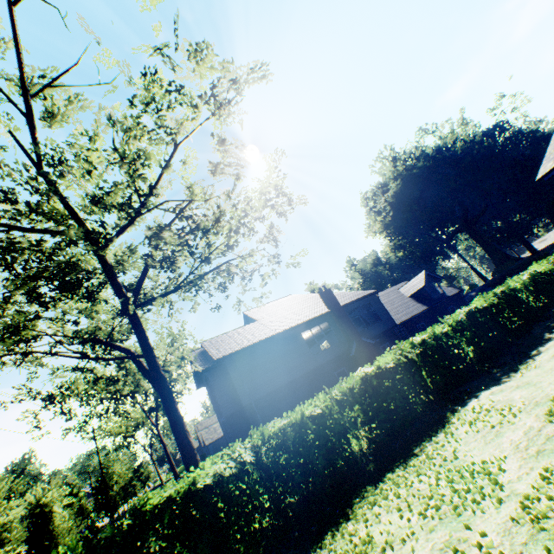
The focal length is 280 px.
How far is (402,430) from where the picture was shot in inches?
384

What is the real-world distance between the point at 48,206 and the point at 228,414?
15155 millimetres

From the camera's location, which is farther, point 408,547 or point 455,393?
point 455,393

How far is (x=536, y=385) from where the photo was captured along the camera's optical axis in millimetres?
7703

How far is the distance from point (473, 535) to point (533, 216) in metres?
71.4

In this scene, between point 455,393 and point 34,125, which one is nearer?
point 34,125

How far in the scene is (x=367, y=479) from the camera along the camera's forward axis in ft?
25.3

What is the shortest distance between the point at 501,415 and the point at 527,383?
2212mm

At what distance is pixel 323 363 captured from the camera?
20.9 metres

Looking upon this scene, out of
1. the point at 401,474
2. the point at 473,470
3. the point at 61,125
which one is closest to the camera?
the point at 473,470

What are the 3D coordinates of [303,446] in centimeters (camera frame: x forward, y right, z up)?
(873, 83, -533)

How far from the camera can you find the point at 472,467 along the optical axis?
5.54 meters

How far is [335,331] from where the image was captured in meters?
22.6

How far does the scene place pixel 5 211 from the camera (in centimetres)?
634

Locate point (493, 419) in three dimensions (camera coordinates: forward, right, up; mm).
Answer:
(7039, 5510, -3619)

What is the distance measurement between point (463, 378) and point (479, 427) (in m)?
5.19

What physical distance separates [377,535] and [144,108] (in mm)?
10843

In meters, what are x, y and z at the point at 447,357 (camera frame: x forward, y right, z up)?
(12.16, 7.47, -3.55)

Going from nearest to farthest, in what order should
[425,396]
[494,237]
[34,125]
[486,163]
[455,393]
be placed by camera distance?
[34,125], [455,393], [425,396], [486,163], [494,237]

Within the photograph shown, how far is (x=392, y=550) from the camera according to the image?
183 inches

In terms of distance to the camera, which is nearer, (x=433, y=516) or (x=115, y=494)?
(x=433, y=516)

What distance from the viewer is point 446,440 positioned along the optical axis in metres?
7.20

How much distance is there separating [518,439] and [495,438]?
1.89 ft
